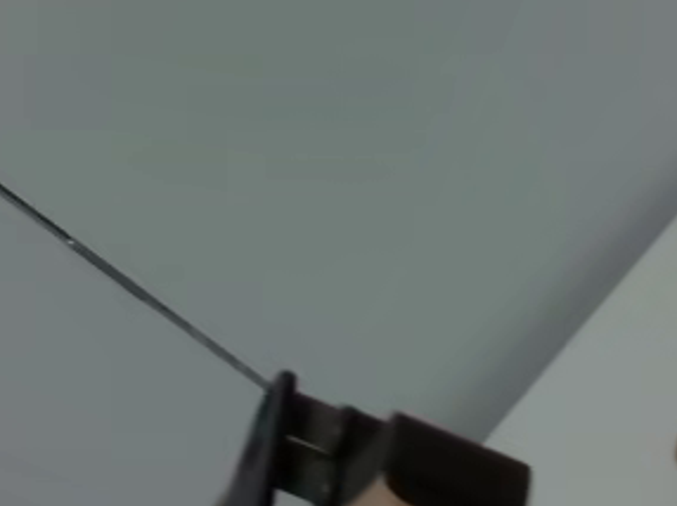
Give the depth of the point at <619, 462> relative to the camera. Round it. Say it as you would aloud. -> sixty centimetres
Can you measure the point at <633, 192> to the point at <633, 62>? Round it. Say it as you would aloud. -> six centimetres
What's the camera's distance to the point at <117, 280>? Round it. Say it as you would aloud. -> sixty-five centimetres
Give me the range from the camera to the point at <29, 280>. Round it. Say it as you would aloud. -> sixty-four centimetres
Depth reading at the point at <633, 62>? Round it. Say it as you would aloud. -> sixty-seven centimetres
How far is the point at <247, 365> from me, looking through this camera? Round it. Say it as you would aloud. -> sixty-eight centimetres
